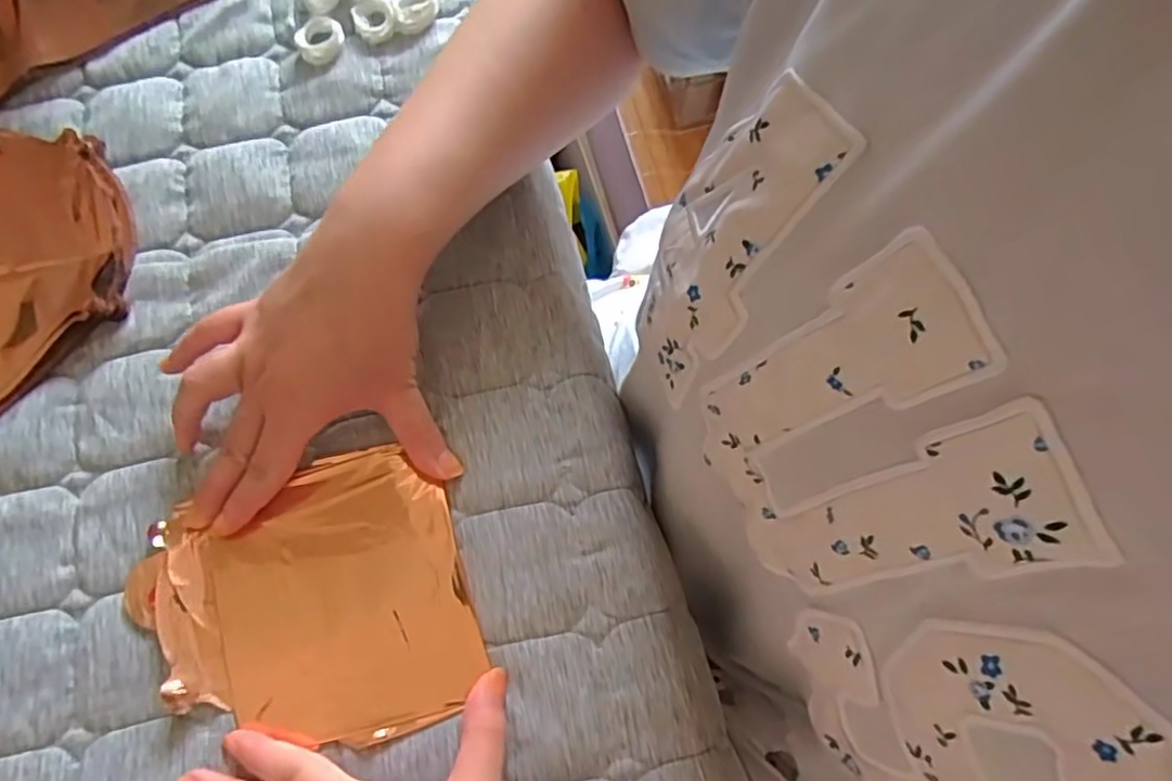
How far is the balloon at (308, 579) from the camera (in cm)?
34.9
